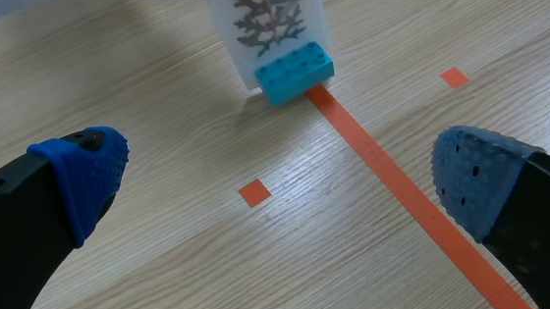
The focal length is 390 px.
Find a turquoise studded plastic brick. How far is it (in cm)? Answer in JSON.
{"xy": [302, 70], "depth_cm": 34.5}
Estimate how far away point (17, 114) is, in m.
0.402
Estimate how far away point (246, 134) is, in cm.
35.4
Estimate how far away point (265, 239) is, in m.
0.297
